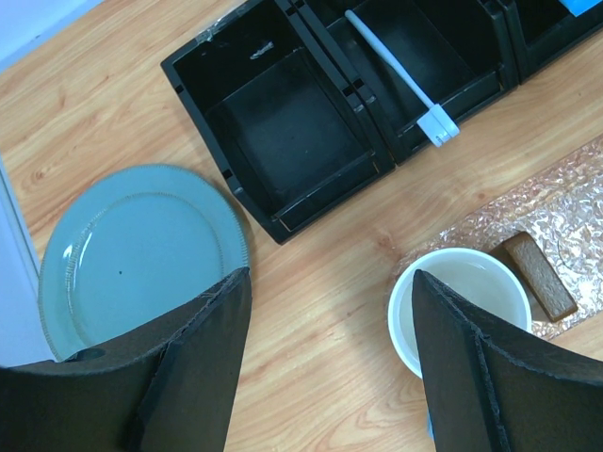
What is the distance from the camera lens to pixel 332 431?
342 millimetres

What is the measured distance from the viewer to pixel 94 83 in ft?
1.568

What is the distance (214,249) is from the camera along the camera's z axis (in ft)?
1.278

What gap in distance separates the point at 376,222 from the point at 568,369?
0.303 m

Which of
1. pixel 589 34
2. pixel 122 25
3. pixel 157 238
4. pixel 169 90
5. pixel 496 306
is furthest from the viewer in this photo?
pixel 122 25

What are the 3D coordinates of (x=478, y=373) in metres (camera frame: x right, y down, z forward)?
(0.036, 0.030, 0.080)

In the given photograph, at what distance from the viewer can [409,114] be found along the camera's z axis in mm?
368

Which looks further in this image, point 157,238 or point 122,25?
point 122,25

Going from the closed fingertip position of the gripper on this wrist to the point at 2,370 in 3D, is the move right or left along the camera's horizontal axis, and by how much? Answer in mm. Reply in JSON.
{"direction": "left", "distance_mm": 40}

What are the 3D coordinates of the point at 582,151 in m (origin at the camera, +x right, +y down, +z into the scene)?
(0.238, -0.064, 0.324)

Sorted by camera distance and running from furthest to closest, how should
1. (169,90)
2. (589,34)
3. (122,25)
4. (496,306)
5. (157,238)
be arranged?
(122,25), (169,90), (157,238), (589,34), (496,306)

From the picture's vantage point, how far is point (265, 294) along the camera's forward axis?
38.0cm

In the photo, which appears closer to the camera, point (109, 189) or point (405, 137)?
point (405, 137)

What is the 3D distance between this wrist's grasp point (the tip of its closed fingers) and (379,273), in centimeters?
21.5

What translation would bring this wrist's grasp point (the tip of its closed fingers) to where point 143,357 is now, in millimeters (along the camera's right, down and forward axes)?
(-38, 4, -76)

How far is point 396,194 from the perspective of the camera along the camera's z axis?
36.2cm

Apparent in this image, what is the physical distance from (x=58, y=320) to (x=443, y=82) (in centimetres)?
43.4

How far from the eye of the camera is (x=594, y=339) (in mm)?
299

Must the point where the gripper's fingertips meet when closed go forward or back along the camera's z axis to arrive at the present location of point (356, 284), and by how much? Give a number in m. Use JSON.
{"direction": "forward", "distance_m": 0.209}

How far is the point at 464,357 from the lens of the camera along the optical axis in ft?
0.289

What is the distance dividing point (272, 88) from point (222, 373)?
0.350 metres

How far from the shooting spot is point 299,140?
0.395 m

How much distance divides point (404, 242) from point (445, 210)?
0.045m

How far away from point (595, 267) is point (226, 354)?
12.55 inches

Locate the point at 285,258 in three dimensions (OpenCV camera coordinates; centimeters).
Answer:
(-1.4, 3.0, 38.0)

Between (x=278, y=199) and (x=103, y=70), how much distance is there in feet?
0.880

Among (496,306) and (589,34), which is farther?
(589,34)
